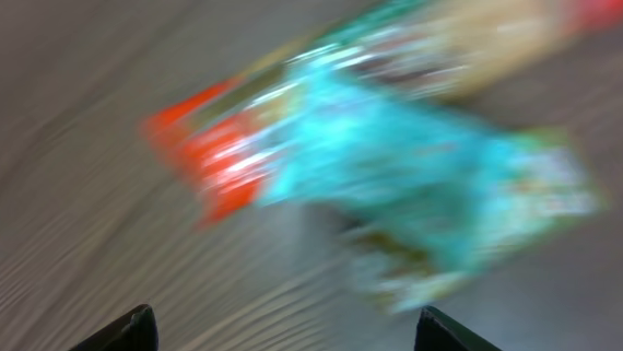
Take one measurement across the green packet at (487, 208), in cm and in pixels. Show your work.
Physical size ≈ 16.5 cm
Edge pixels: (352, 283), (577, 160)
Size in the image = √((577 − 352)² + (283 − 160)²) = 256 px
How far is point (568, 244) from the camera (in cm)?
22.8
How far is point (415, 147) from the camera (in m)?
0.194
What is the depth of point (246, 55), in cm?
25.2
